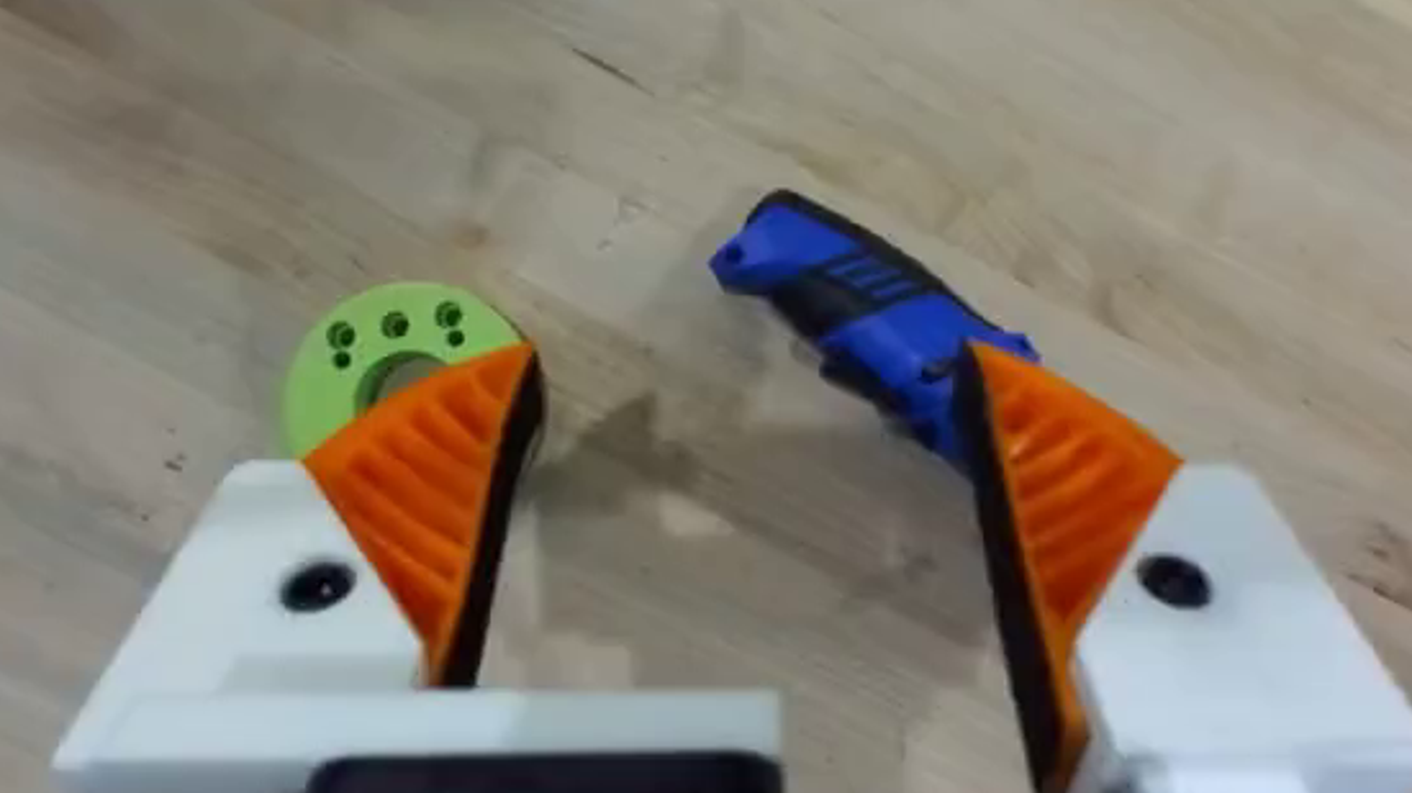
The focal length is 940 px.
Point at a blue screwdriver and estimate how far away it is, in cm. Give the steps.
Pixel: (858, 319)
Edges: (832, 377), (913, 259)
Span in the image = sqrt((913 - 832)^2 + (377 - 259)^2) = 143 px
True span: about 4.6 cm
Depth = focal length * true span / span in the image = 940 * 4.6 / 143 = 30.2 cm
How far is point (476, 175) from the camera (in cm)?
32.0
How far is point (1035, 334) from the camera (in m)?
0.33
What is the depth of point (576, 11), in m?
0.33
